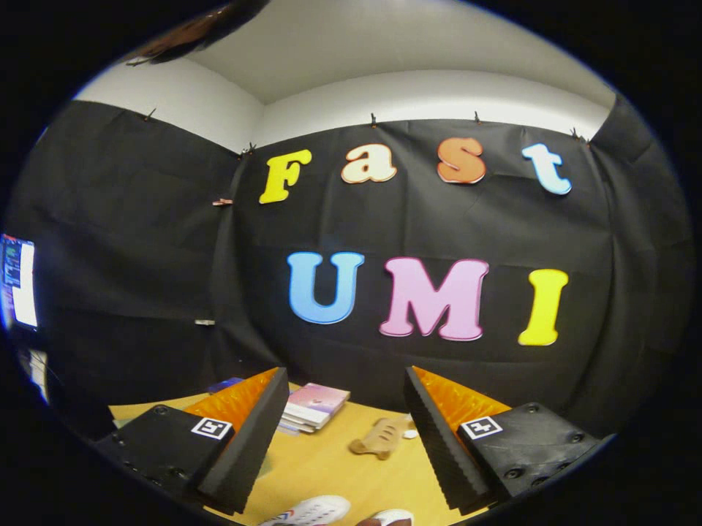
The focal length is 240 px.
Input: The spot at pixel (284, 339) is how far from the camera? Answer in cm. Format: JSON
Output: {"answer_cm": 98.7}
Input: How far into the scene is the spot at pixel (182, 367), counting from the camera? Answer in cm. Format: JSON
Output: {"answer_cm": 84.5}
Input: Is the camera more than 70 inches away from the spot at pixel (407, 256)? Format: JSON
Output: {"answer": false}
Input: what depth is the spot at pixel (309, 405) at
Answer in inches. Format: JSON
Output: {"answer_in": 21.9}
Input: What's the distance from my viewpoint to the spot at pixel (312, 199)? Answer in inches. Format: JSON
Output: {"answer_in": 41.1}
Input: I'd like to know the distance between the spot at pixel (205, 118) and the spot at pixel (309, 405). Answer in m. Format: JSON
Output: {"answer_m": 2.011}
